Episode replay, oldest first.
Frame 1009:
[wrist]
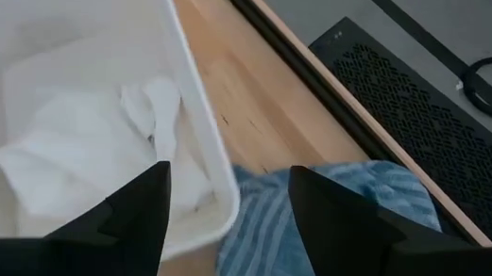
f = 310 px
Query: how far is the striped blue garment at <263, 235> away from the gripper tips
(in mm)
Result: 228
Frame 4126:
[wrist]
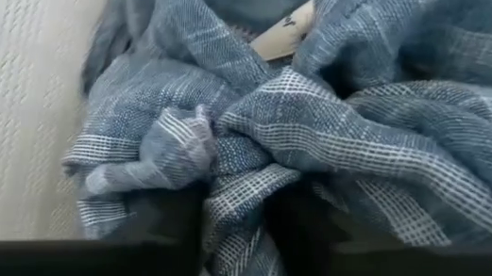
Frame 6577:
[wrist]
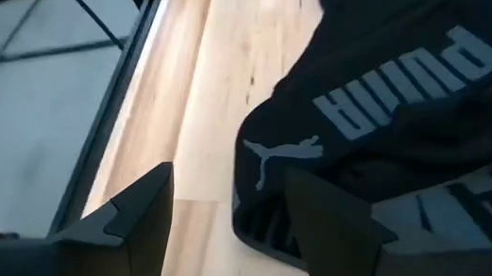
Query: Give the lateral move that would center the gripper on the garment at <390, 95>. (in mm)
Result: right 64
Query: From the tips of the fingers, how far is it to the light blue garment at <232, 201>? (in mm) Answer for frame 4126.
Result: 30
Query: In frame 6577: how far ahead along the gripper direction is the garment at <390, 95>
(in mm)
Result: 21
